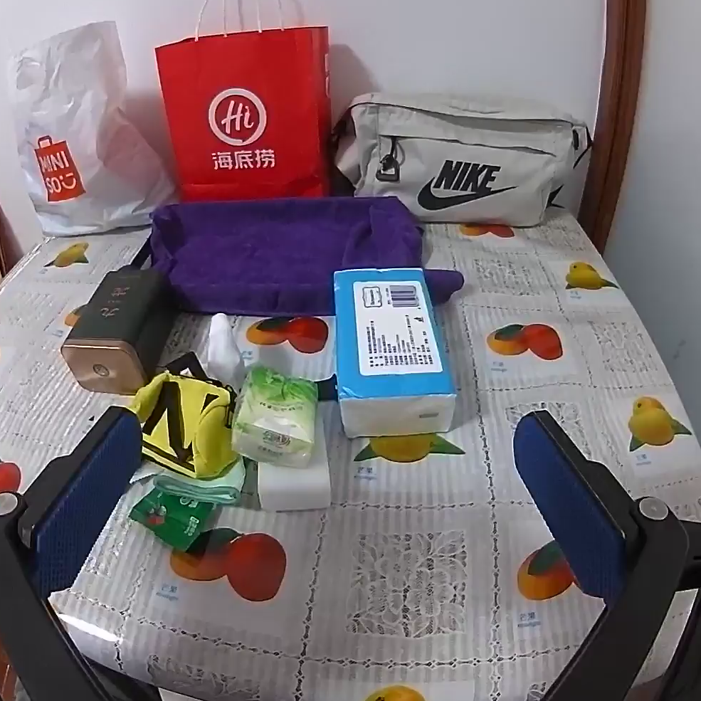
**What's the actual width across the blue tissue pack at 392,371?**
8.7 cm

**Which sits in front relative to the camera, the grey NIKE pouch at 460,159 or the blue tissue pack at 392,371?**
the blue tissue pack

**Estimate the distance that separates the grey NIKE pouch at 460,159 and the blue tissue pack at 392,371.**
36.4 cm

